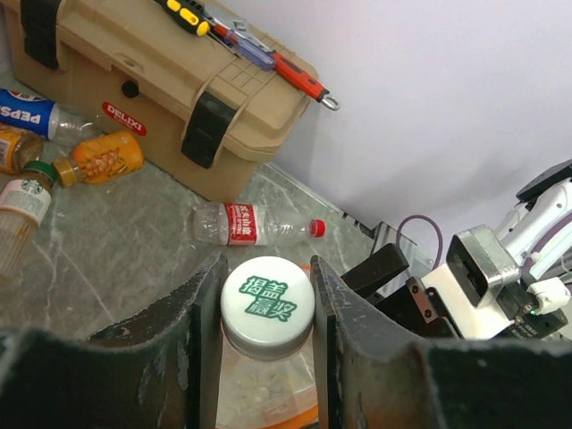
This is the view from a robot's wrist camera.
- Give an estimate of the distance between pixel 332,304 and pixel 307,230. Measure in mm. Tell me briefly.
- Around 605 millimeters.
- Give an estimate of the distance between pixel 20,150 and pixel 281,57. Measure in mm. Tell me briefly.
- Around 382 millimeters.
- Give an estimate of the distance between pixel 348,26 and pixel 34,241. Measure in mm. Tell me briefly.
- Around 560 millimeters.
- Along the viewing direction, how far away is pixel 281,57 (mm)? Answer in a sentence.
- The depth is 578 millimeters.
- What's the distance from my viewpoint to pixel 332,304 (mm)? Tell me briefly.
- Roughly 96 millimeters from the viewpoint.
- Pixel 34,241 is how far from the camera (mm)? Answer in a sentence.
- It's about 497 millimeters away.
